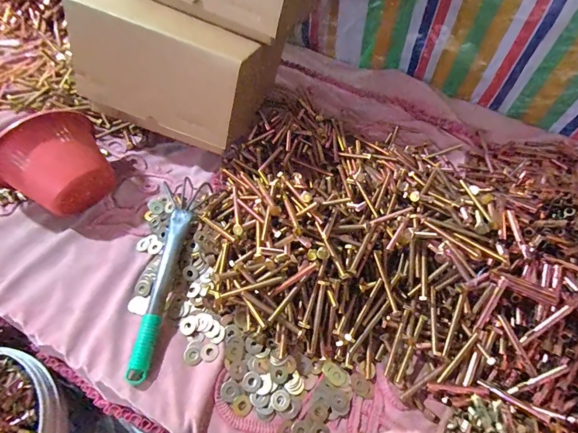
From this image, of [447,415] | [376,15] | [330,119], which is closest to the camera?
[447,415]

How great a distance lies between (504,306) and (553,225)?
0.479 ft

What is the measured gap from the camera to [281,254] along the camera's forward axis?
473 millimetres

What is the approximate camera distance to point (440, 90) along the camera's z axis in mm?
951

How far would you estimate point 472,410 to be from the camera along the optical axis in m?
0.429

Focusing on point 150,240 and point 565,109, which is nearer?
point 150,240

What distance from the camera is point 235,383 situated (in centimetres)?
44.1

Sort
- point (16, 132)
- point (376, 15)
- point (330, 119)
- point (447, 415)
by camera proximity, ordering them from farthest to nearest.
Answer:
point (376, 15) → point (330, 119) → point (16, 132) → point (447, 415)

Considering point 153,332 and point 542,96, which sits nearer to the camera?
point 153,332

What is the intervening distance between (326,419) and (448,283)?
277mm

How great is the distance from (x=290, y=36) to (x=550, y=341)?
96.5cm

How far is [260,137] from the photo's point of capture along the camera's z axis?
28.67 inches

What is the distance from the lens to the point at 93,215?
1.942 feet

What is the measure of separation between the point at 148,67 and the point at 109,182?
0.239 m

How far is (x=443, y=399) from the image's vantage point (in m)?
0.447

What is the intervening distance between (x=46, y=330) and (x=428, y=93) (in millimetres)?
1038

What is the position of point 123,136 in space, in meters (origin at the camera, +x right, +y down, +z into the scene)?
(-0.372, -0.179, 0.726)

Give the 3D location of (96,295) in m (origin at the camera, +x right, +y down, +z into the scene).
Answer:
(-0.300, 0.123, 0.503)

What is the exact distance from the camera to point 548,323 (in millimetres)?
456

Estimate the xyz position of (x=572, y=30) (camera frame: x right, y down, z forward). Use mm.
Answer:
(641, -420, 731)

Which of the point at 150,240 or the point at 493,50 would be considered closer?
the point at 150,240

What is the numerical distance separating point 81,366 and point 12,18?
109.8cm

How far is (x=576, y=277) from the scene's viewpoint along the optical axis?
481 mm
